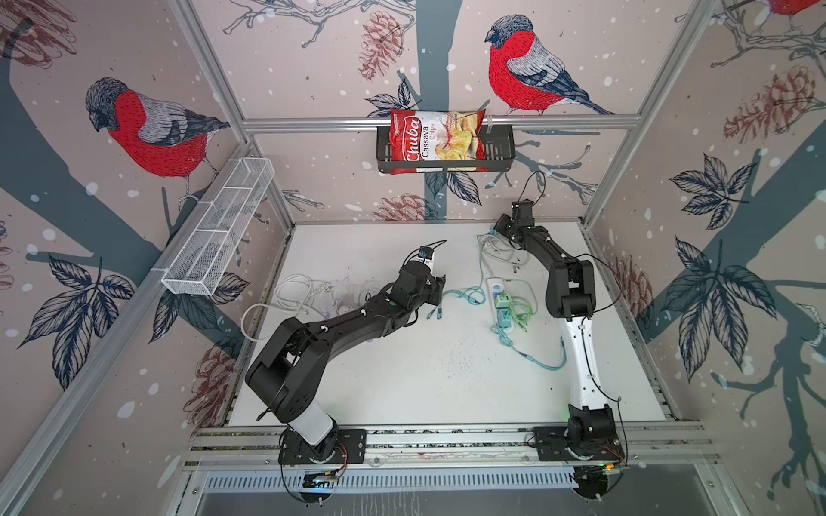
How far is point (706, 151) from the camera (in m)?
0.742
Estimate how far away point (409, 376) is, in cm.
85.6
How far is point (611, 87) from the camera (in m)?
0.916
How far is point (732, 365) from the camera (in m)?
0.690
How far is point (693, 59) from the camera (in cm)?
80.4
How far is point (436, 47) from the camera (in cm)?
85.0
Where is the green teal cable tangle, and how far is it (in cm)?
(476, 291), 103.6 cm
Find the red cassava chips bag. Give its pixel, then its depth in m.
(415, 135), 0.905 m
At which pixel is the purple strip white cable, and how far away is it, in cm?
(309, 296), 101.8 cm
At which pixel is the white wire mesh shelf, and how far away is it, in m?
(220, 222), 0.814 m
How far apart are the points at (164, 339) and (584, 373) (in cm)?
91.4
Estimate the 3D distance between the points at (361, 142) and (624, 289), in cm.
101.8
